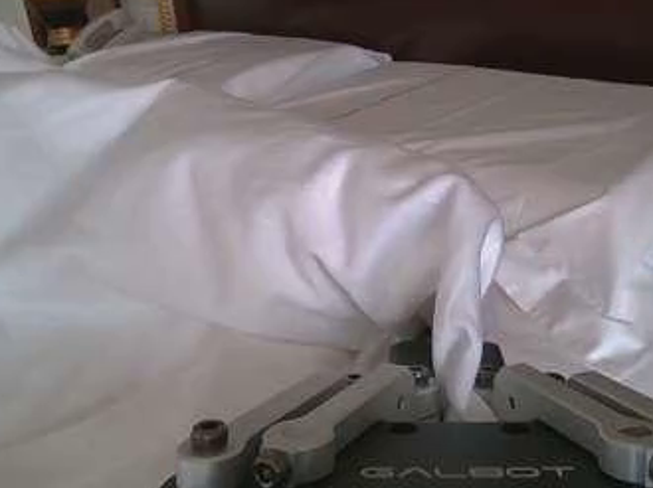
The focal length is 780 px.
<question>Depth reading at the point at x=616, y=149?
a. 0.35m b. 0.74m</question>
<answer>b</answer>
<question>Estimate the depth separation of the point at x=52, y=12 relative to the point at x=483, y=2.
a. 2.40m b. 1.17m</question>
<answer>b</answer>
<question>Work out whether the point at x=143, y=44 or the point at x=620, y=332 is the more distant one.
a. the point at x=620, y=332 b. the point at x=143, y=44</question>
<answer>b</answer>
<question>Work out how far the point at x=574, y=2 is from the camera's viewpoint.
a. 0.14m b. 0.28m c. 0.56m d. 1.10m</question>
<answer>d</answer>
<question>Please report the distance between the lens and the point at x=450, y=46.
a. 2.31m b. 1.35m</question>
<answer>b</answer>
